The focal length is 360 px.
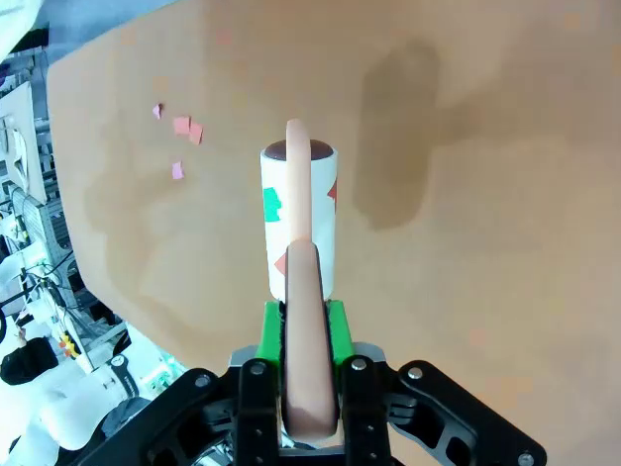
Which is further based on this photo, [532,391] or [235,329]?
[235,329]

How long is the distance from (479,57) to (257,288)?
343 millimetres

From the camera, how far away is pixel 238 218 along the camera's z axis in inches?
16.03

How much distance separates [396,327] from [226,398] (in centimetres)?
26.1

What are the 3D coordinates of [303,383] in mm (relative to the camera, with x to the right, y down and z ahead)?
(-2, 51, 114)

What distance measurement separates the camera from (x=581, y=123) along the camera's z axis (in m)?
0.190

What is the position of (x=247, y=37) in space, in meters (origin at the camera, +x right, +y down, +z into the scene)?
(-0.064, -0.197, 0.321)

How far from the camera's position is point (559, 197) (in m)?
0.217

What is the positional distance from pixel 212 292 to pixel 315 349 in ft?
1.286

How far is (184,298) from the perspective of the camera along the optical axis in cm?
54.1

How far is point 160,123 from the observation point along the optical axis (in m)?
0.437

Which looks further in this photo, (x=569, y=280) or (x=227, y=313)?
(x=227, y=313)

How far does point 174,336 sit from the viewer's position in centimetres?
61.3

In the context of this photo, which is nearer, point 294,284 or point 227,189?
point 294,284

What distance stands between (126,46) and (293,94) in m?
0.320

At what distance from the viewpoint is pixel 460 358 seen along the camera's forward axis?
0.303 m

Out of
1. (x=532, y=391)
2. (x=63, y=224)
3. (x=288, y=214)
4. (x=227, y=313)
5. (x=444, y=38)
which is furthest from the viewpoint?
(x=63, y=224)

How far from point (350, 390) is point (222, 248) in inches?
14.35

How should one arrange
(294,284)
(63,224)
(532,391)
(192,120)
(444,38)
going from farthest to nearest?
(63,224), (192,120), (532,391), (444,38), (294,284)

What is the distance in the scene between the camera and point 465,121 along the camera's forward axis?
0.240 m

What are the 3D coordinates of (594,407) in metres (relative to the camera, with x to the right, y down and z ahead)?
(0.268, 0.162, 0.230)

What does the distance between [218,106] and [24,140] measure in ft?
5.524

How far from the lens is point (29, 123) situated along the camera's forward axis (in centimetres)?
125.6
